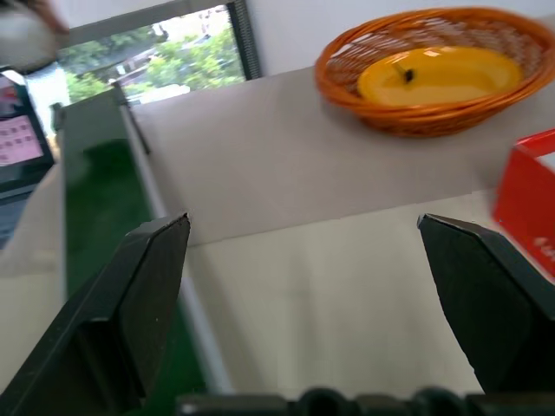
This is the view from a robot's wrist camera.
Could you work out the distance between pixel (225, 259) and pixel (512, 284), in m? Answer in JSON. Answer: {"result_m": 0.28}
Could you work out the distance between pixel (421, 85) and pixel (66, 165), in m? Answer in JSON. Answer: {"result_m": 0.45}
Could you work out the distance between pixel (141, 19) and pixel (506, 22), in m? Answer in JSON. Answer: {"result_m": 0.64}
the camera and pixel (421, 85) less than 0.99 meters apart? Answer in JSON. Answer: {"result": true}
Okay, how far behind pixel (512, 284) does pixel (141, 19) sit, in m? Answer in JSON. Answer: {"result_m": 0.62}
As seen in the photo, which lies farther from the camera: pixel (66, 165) or pixel (225, 259)? Answer in JSON. Answer: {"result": "pixel (66, 165)"}
